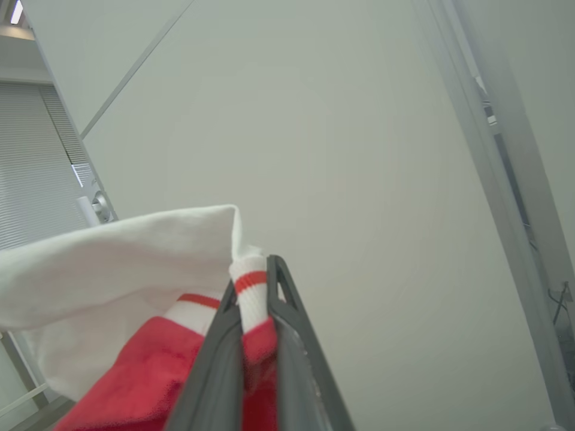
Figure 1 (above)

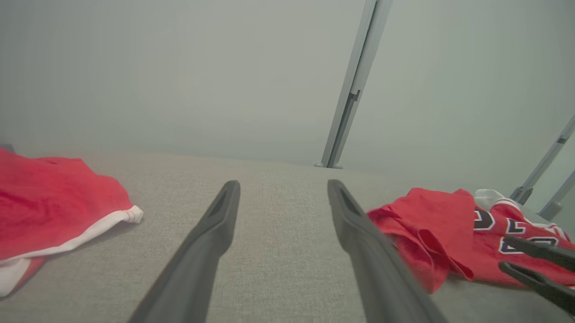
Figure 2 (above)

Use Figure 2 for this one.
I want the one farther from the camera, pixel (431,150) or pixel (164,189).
pixel (431,150)
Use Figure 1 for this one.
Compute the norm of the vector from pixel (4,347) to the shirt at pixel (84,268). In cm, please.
272.1
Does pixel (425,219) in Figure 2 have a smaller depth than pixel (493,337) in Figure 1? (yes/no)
yes
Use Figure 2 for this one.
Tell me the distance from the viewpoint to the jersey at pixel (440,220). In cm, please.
27.8
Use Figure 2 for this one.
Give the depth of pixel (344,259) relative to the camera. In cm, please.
24.3
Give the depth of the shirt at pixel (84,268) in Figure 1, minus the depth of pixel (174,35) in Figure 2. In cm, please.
-40.1
